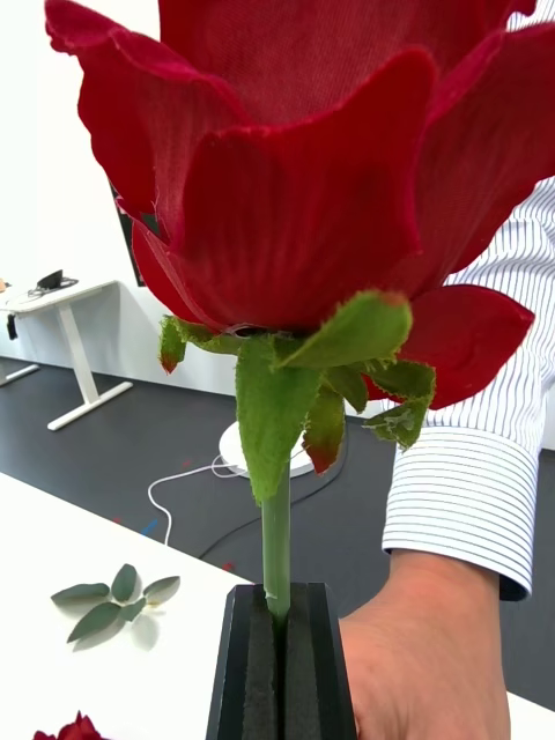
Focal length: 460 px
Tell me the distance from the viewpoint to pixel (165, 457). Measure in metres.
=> ~2.21 m.
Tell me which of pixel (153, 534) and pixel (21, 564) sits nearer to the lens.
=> Pixel (21, 564).
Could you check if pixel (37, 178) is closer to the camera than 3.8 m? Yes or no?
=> Yes.
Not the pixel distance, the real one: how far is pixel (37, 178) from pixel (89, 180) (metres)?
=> ~0.42 m.
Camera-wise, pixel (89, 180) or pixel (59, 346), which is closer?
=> Pixel (89, 180).
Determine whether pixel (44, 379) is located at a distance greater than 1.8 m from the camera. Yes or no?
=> Yes.
